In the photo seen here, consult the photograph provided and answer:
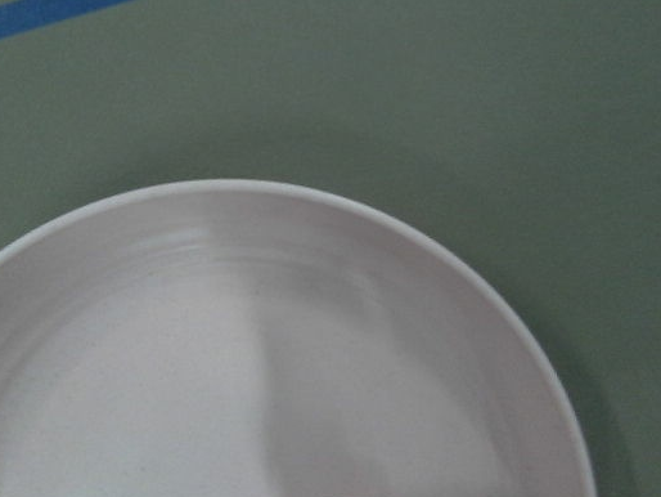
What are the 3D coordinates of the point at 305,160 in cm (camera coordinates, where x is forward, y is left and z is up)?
(18.8, 0.8, 2.8)

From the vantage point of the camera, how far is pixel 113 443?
0.176m

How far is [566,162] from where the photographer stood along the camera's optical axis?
193mm

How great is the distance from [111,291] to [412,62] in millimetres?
116

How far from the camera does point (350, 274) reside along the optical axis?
0.176m

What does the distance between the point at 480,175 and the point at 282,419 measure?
0.320 ft

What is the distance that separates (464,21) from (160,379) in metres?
0.146

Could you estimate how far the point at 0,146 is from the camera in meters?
0.182

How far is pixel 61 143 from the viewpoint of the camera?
7.22 inches

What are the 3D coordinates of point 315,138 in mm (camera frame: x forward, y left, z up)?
(188, 5, 35)

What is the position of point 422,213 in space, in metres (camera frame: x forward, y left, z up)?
(0.190, -0.029, 0.011)

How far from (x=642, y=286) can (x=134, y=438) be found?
16.5cm

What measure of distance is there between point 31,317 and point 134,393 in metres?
0.037

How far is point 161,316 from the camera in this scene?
177mm

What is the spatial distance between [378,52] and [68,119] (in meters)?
0.099

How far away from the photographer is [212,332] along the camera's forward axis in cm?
17.9

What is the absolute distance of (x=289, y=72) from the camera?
188 millimetres

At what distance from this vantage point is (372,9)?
0.622ft
